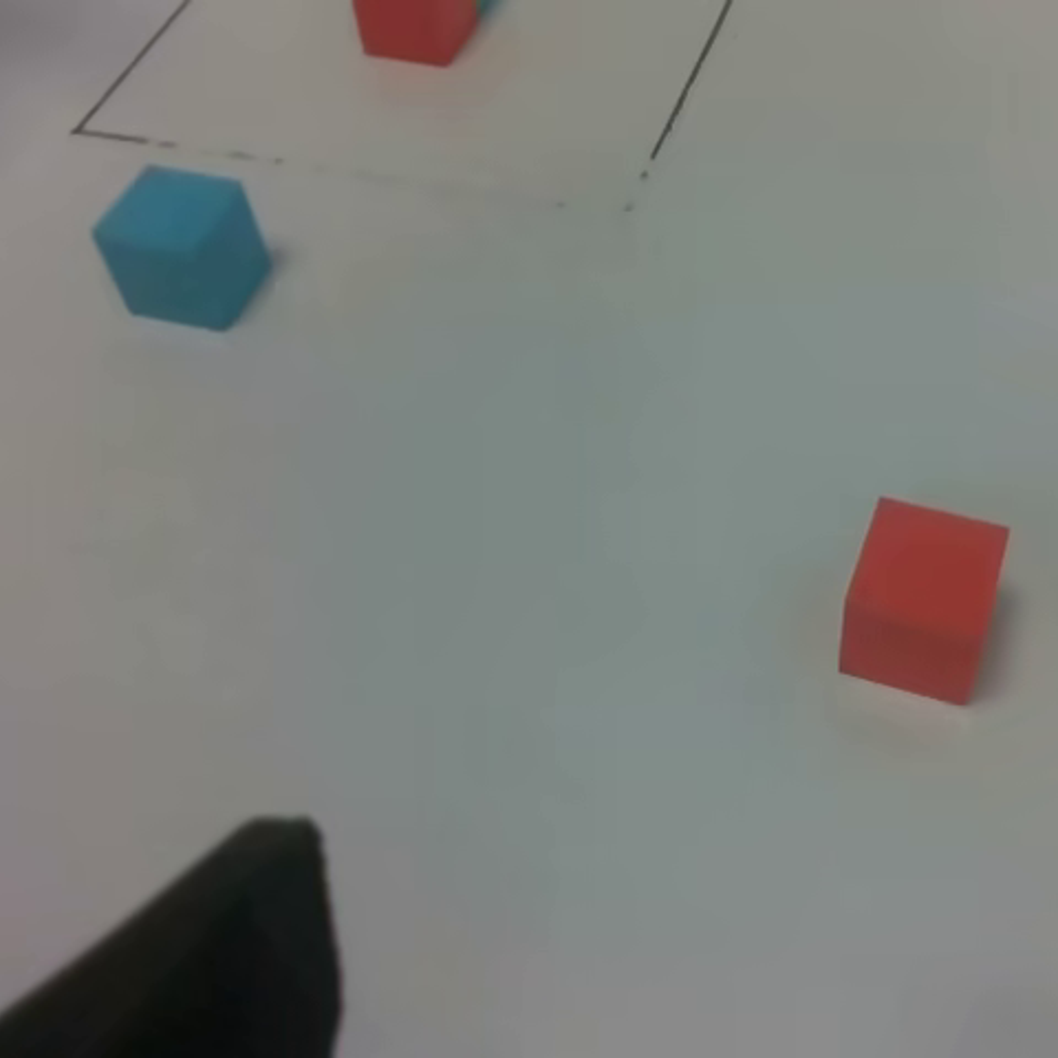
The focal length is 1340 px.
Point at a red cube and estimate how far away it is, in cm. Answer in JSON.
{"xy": [926, 598], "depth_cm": 37.3}
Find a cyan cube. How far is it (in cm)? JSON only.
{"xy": [186, 245], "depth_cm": 46.5}
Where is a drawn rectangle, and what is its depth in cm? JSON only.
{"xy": [675, 98], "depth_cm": 58.3}
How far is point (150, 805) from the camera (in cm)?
37.3
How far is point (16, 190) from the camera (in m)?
0.55
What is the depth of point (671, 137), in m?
0.56
